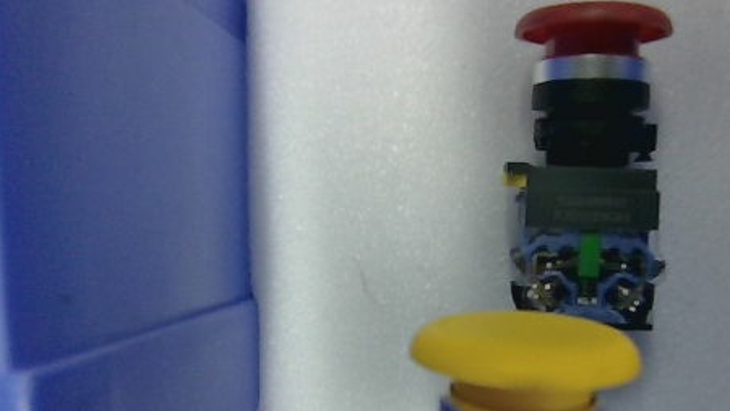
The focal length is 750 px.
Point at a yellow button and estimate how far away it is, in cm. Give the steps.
Location: (557, 358)
Edge pixels: (419, 363), (639, 363)
Size in pixels = 639 - 419 = 220 px
Real size ≈ 4.0 cm
Distance = focal length × real size / size in pixels = 750 × 4.0 / 220 = 13.6 cm
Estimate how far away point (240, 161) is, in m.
0.217
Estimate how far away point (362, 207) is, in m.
0.222
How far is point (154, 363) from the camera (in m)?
0.170
